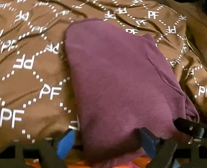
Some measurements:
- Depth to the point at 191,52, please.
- 38.0 cm.
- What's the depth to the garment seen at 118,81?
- 20.2 cm.
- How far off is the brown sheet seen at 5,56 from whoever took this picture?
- 20.1 cm.
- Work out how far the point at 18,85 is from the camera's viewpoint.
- 19.5 cm.
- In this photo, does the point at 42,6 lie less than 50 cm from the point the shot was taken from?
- Yep.
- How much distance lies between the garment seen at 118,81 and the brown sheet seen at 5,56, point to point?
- 18.2 cm.
